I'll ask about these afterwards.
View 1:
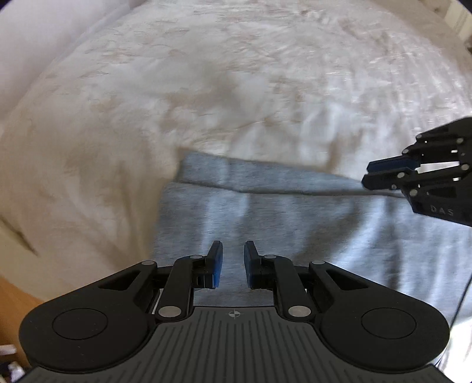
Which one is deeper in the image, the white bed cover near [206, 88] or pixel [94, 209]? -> In this photo, of pixel [94, 209] and the white bed cover near [206, 88], the more distant one is the white bed cover near [206, 88].
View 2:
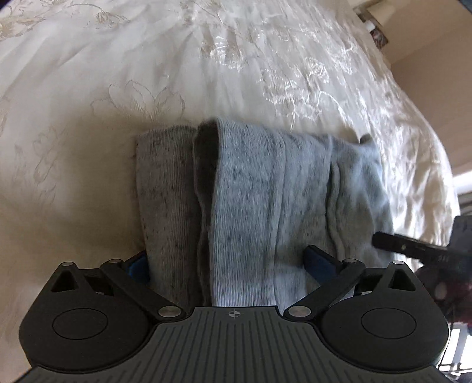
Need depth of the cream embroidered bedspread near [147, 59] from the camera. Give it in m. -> The distance from the camera to the cream embroidered bedspread near [147, 59] is 0.149 m.
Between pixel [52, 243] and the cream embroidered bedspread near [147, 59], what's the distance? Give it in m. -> The distance of pixel [52, 243] from the cream embroidered bedspread near [147, 59] is about 0.159 m.
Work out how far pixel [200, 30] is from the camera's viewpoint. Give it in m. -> Measured from the camera, pixel [200, 30] is 0.188 m away.
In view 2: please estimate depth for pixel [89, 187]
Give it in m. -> The range from the camera to pixel [89, 187] is 0.113 m.
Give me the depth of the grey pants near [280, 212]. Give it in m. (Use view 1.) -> The grey pants near [280, 212] is at a depth of 0.230 m.
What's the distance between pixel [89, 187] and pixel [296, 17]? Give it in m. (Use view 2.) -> The Euclidean distance from pixel [89, 187] to pixel [296, 17] measures 0.492 m.
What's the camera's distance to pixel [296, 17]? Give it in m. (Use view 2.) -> Pixel [296, 17] has a depth from the camera of 0.337 m.
